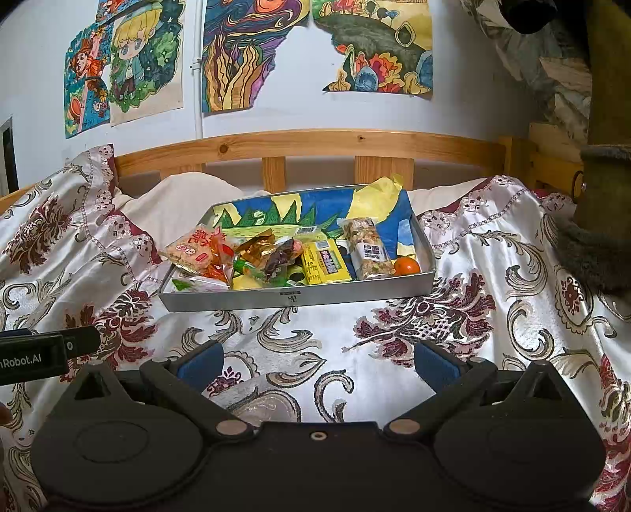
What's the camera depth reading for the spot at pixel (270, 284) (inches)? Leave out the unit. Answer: 14.1
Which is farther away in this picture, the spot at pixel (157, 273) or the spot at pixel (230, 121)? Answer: spot at pixel (230, 121)
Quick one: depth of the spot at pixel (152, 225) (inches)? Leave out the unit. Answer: 19.5
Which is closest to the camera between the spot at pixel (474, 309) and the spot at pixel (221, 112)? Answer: spot at pixel (474, 309)
